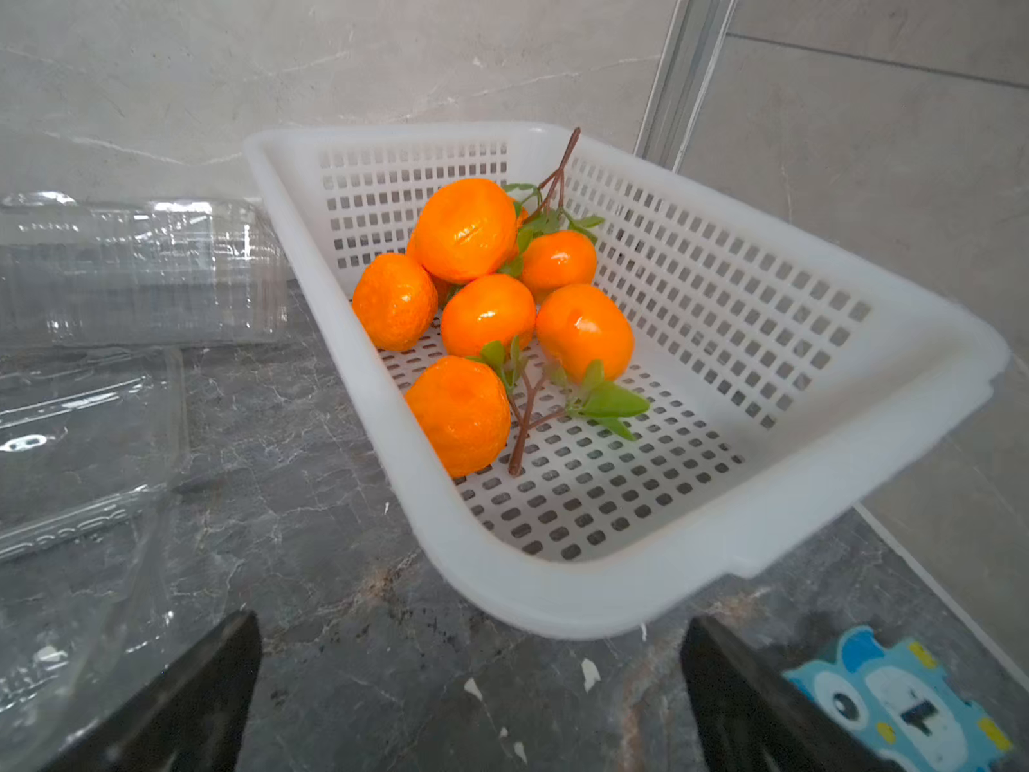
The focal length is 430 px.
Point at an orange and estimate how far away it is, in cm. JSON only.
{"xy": [455, 397], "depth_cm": 20.3}
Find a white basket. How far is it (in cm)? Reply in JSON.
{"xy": [806, 371], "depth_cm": 23.5}
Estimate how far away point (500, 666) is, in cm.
17.0
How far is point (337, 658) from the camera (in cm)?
16.7
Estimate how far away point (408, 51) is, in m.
0.35
